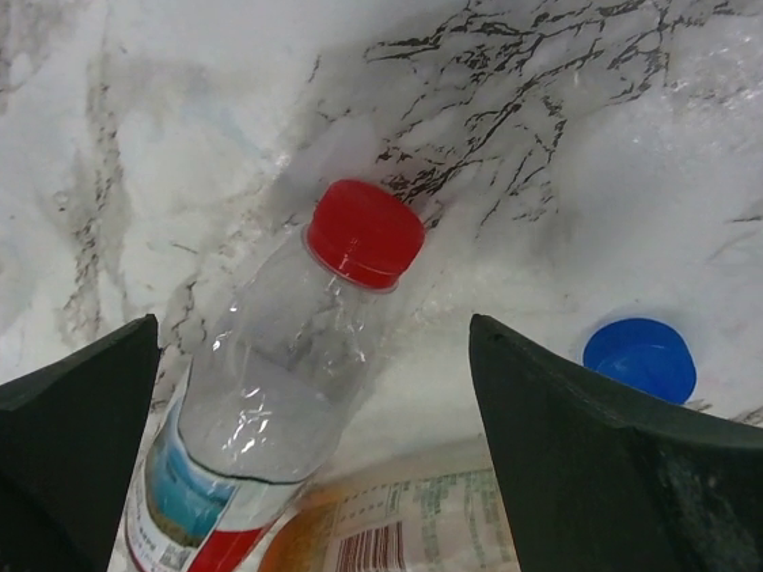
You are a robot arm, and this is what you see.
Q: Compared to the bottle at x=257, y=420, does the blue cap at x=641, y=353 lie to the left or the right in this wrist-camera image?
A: right
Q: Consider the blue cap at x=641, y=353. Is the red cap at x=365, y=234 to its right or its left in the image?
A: left
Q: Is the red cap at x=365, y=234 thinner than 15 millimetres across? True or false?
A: false
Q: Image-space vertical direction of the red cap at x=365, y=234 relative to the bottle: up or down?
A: up
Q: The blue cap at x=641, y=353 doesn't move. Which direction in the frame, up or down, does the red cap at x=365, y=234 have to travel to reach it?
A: down
